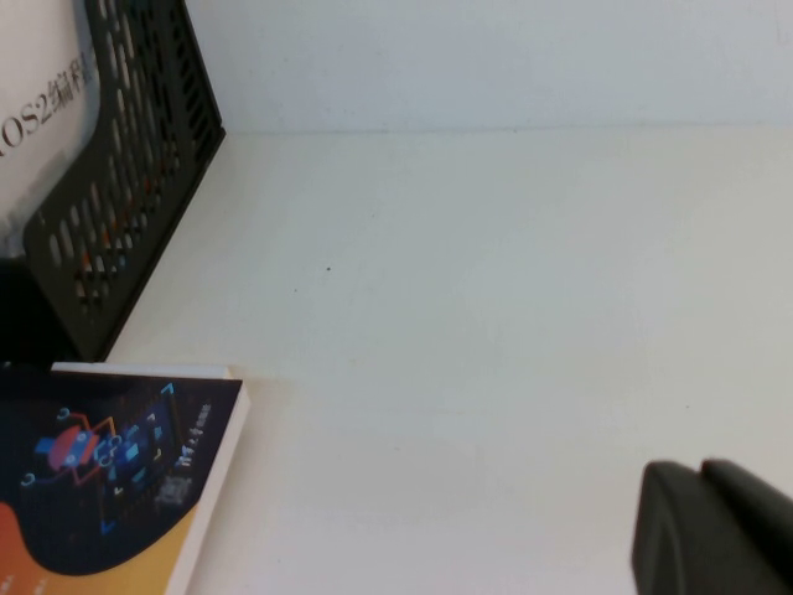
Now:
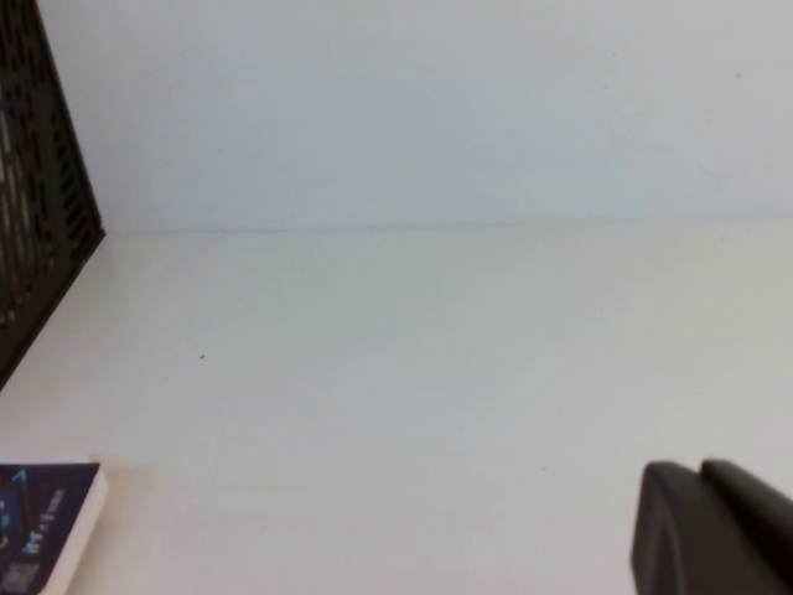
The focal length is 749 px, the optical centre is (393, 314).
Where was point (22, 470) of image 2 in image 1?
[170, 383]
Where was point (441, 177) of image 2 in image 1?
[577, 70]
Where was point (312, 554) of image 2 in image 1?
[446, 477]
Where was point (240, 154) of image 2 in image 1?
[361, 48]
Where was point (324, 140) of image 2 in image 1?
[450, 31]
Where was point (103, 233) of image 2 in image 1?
[223, 133]
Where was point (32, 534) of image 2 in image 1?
[184, 448]
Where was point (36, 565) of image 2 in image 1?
[189, 479]
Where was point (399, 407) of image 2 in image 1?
[530, 328]
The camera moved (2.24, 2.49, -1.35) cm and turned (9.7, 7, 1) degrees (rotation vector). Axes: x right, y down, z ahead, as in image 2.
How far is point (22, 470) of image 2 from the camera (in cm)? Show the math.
In image 1: (170, 383)
Lens distortion: small
Without the rotation = (170, 383) rotated by (-9.7, -7, -1) degrees = (59, 526)
Parallax in y = 526 - 470 = 56 px
Pixels from centre = 526 - 314 = 212 px
Depth = (focal length · move down - pixels from centre · move ahead) / parallax = (749 · 2.49 - 212 · (-1.35)) / 56 = (1865.01 - (-286.2)) / 56 = 2151.21 / 56 = 38.4 cm
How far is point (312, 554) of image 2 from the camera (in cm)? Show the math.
In image 1: (446, 477)
Lens distortion: small
Without the rotation = (446, 477) rotated by (-9.7, -7, -1) degrees = (359, 616)
Parallax in y = 616 - 554 = 62 px
Pixels from centre = 616 - 314 = 302 px
Depth = (focal length · move down - pixels from centre · move ahead) / parallax = (749 · 2.49 - 302 · (-1.35)) / 62 = (1865.01 - (-407.7)) / 62 = 2272.71 / 62 = 36.7 cm
